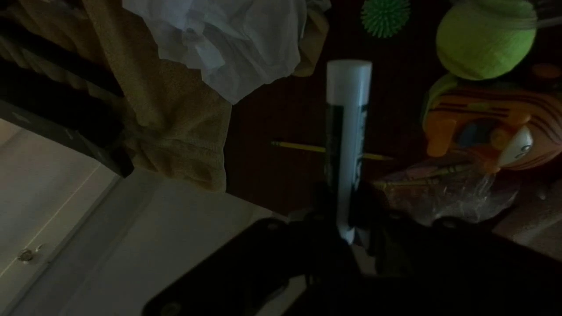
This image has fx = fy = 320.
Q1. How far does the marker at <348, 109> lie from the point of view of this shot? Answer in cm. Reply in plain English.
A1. About 13.6 centimeters from the camera.

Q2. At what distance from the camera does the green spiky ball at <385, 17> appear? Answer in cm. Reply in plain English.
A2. It's 27.2 centimeters away.

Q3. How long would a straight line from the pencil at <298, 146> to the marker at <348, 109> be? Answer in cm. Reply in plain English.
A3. I'd say 32.5 centimeters.

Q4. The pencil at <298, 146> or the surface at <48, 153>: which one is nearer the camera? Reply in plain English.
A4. The pencil at <298, 146> sits closer.

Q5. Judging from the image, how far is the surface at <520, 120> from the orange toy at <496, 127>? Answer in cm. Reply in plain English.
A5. Roughly 1.9 centimeters.

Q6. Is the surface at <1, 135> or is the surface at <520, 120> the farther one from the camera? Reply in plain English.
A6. I think the surface at <1, 135>.

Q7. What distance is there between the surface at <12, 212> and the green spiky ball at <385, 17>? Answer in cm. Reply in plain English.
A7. About 209.0 centimeters apart.

